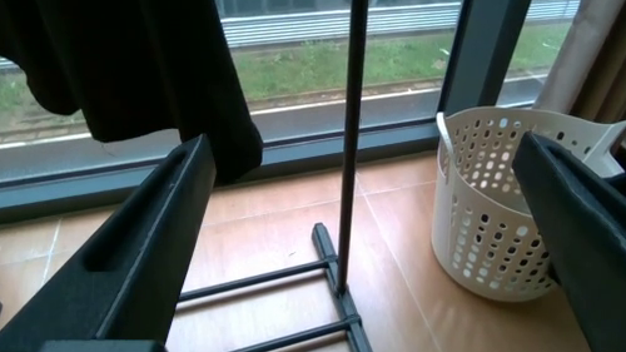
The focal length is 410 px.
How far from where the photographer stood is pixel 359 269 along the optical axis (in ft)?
3.305

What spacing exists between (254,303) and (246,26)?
0.690m

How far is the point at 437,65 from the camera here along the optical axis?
1246 mm

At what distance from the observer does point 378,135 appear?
1.305m

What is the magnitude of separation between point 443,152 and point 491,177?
29.1 centimetres

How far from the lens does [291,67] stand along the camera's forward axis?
1.156 m

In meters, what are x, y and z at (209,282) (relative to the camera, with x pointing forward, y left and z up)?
(0.975, 0.240, -0.248)

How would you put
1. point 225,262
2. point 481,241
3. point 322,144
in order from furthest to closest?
point 322,144 → point 225,262 → point 481,241

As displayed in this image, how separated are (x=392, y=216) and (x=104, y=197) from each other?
2.597ft

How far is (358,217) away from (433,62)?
1.769 feet

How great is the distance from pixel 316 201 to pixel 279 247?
19.4 cm

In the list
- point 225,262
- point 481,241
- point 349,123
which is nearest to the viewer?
point 349,123

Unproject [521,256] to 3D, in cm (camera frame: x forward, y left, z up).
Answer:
(78.8, -41.4, -15.9)

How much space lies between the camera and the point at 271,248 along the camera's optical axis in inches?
41.28

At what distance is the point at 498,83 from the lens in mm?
1093

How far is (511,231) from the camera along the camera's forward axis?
0.758m

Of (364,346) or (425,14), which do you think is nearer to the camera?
(364,346)

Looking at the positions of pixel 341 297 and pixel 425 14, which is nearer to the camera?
pixel 341 297

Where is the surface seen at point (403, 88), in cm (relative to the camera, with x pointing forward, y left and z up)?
(127.5, -28.9, 27.9)

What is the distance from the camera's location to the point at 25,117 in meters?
1.069

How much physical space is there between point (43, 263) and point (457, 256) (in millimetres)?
991

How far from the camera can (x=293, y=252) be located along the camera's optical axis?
104.1 centimetres
